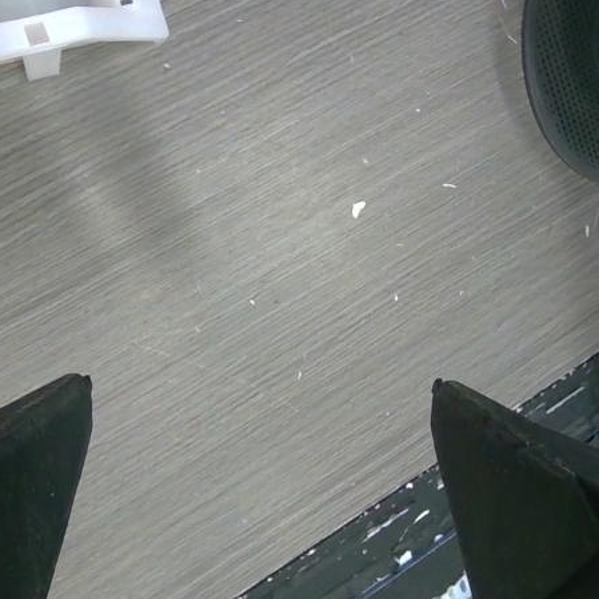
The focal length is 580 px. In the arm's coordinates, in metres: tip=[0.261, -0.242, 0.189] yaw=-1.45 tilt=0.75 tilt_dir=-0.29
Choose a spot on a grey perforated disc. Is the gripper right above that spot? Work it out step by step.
Grey perforated disc: at (566, 28)
Where the gripper would land: (149, 289)
Offset right in the image ≈ 0.262 m
Offset up in the image ≈ 0.153 m
Image right, in the arm's axes = (cos(yaw), sin(yaw)) = (cos(-1.45), sin(-1.45)) = (0.121, -0.993)
Image up, in the arm's axes = (-sin(yaw), cos(yaw)) = (0.993, 0.121)
Move = offset right × image right + offset up × image up = 0.262 × (0.121, -0.993) + 0.153 × (0.993, 0.121) = (0.184, -0.242) m
Target = tip + move = (0.261, -0.242) + (0.184, -0.242) = (0.445, -0.484) m
Distance to move = √(0.184² + (-0.242)²) = 0.304 m
Lined up (within 0.02 m)? 0.304 ≥ 0.02, so no
